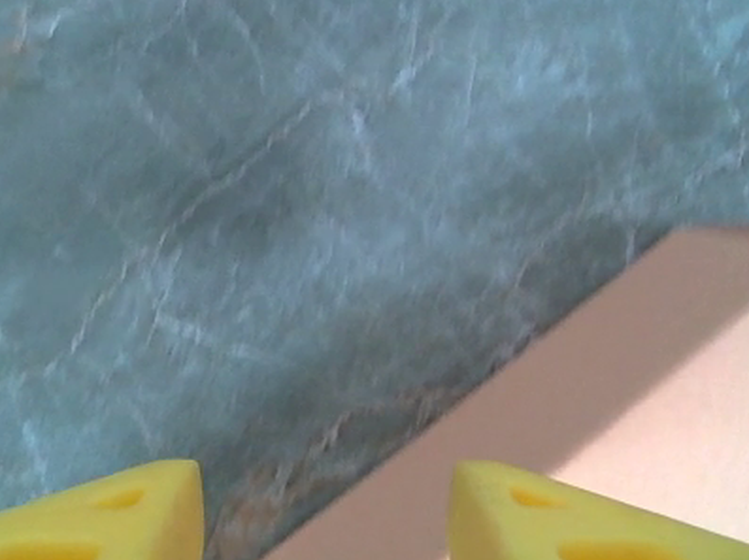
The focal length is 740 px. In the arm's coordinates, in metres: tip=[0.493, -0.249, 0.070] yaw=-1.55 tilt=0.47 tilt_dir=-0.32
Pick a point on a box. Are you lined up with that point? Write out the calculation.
Box: pixel (736, 389)
Going straight down, the gripper lands at: (281, 393)
Gap right in the picture: about 0.067 m
Gap up in the picture: about 0.008 m
Picture right, in the arm's axes = (cos(yaw), sin(yaw)) = (cos(-1.55), sin(-1.55)) = (0.021, -1.000)
Picture up, in the arm's axes = (-sin(yaw), cos(yaw)) = (1.000, 0.021)
Move = gap right * picture right + gap up * picture up = 0.067 * (0.021, -1.000) + 0.008 * (1.000, 0.021) = (0.009, -0.067) m
Goal = tip + move = (0.493, -0.249) + (0.009, -0.067) = (0.502, -0.316) m
Distance to move = sqrt(0.009^2 + (-0.067)^2) = 0.068 m
Lined up (within 0.02 m)? 0.068 >= 0.02, so no
